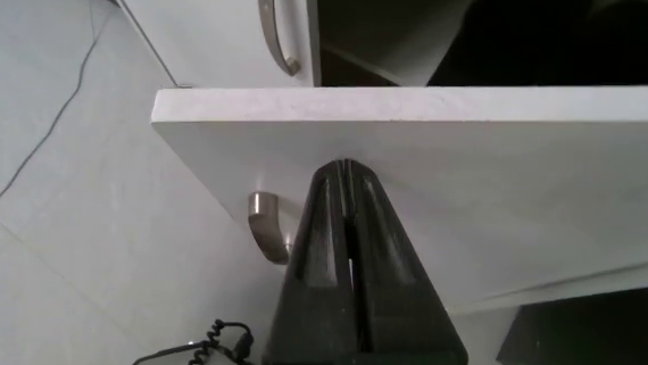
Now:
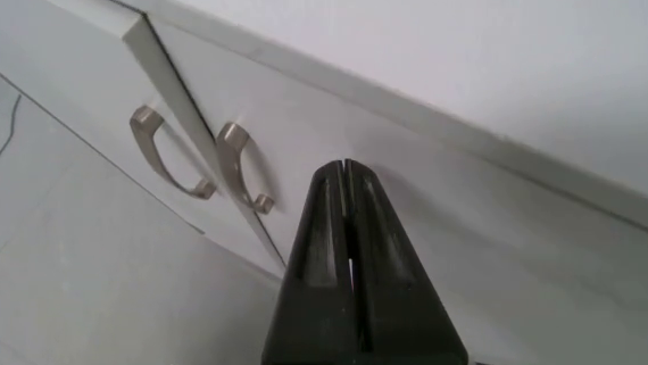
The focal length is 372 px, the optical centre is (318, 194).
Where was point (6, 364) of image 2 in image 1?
[58, 293]
